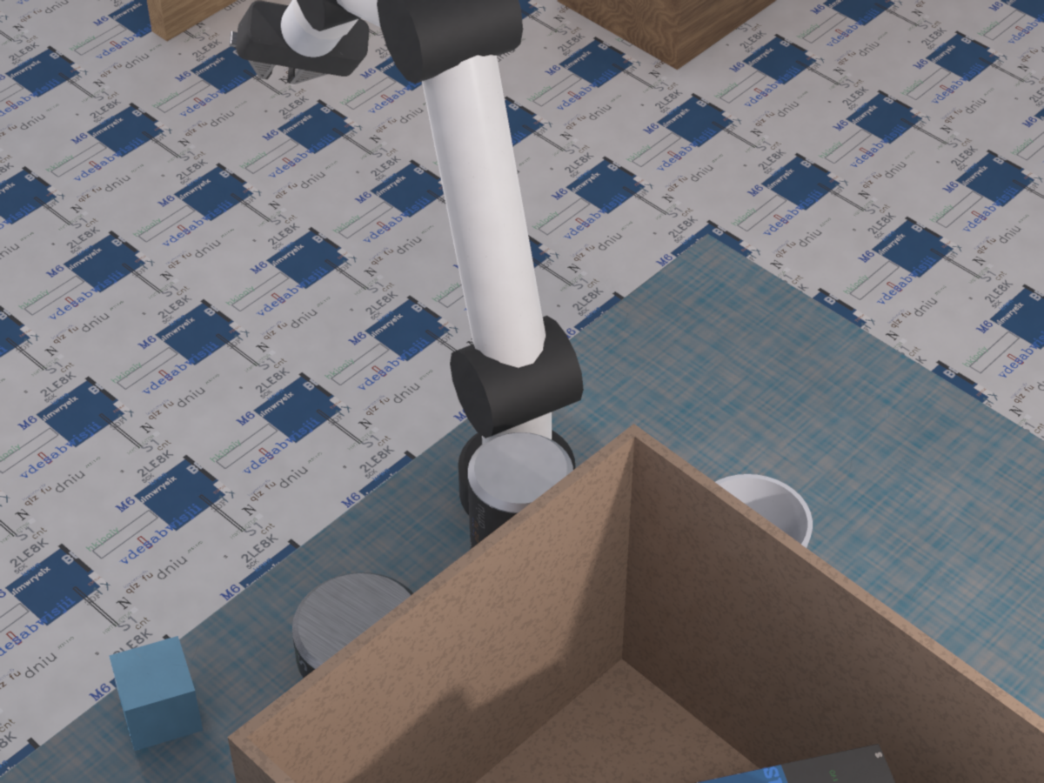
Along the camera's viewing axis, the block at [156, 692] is 1.29 metres out.
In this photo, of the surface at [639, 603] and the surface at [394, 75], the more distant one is the surface at [394, 75].
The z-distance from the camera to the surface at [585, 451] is 1.48 metres.
